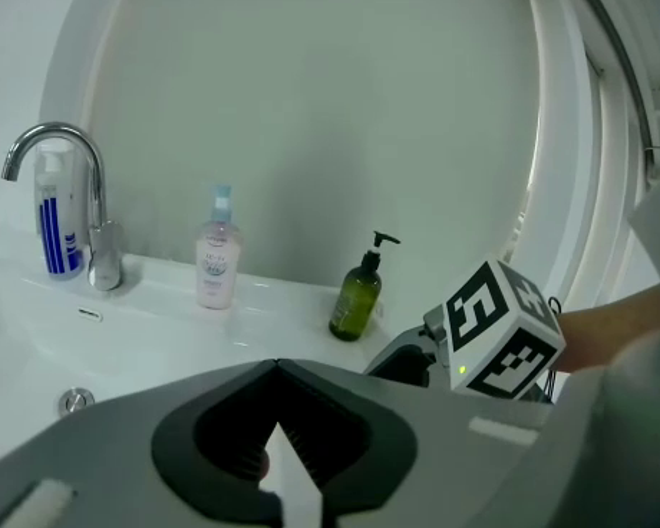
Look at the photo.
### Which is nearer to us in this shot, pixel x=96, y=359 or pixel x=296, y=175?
pixel x=96, y=359

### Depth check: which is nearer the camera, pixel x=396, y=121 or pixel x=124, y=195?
pixel x=124, y=195

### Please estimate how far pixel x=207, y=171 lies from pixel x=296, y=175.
218 millimetres

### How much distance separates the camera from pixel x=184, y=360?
260 millimetres

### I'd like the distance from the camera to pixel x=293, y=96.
434 millimetres

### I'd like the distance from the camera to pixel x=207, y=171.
433 millimetres

